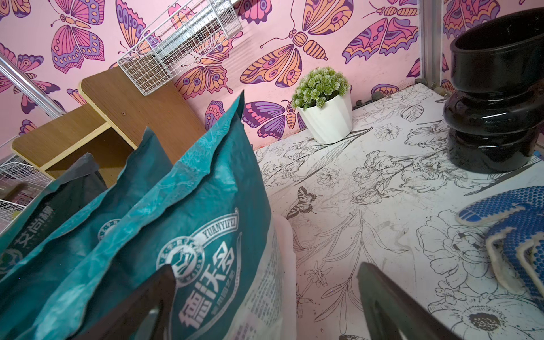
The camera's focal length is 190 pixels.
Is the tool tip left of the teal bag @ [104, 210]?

no

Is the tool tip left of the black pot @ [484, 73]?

yes

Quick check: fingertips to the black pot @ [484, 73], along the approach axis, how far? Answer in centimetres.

19.0cm

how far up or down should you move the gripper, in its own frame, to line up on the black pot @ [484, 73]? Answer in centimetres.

7.9cm up

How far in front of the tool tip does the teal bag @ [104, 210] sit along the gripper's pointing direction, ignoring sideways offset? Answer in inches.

2.5in

